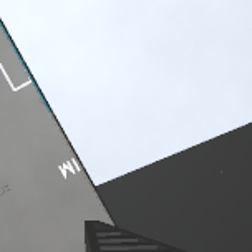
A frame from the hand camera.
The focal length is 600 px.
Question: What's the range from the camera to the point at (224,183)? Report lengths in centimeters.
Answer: That's 40.5 cm.

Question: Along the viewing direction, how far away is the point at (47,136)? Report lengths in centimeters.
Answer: About 36.5 cm from the camera.

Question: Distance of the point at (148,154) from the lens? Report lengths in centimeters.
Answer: It's 39.6 cm away.

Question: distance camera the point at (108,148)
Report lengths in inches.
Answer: Depth: 15.4 in.

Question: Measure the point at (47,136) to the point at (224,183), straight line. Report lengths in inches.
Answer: roughly 4.8 in

